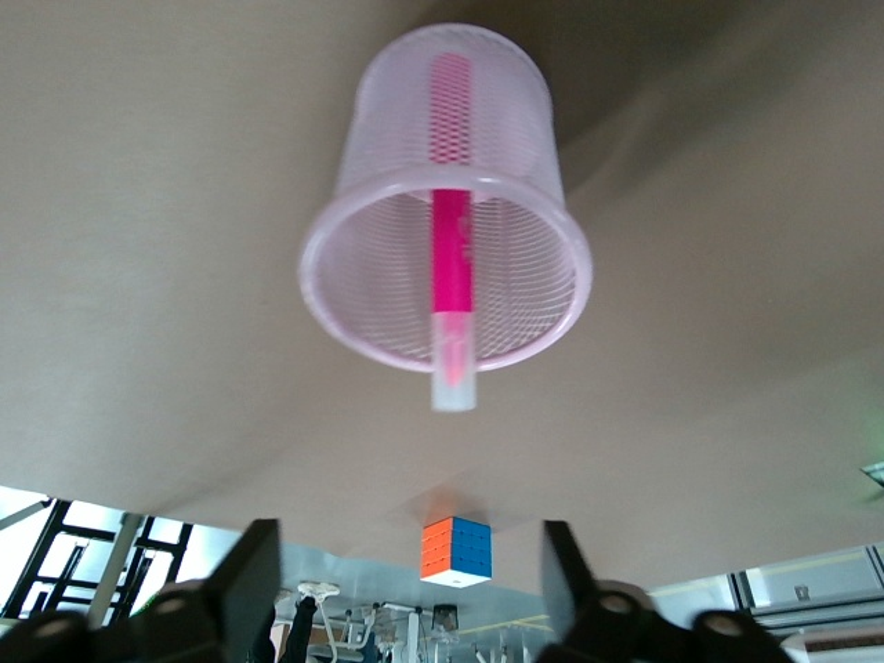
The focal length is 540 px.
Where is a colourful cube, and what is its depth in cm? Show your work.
Position in the image: (456, 551)
Edge pixels: (421, 552), (492, 552)
Span in the image = 492 - 421 = 71 px
True span ~ 8.4 cm
Distance = focal length * true span / span in the image = 540 * 8.4 / 71 = 63.9 cm
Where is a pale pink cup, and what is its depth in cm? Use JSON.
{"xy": [539, 207], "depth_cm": 13.5}
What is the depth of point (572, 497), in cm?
56.0
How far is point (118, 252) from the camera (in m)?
0.285
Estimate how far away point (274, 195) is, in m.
0.254
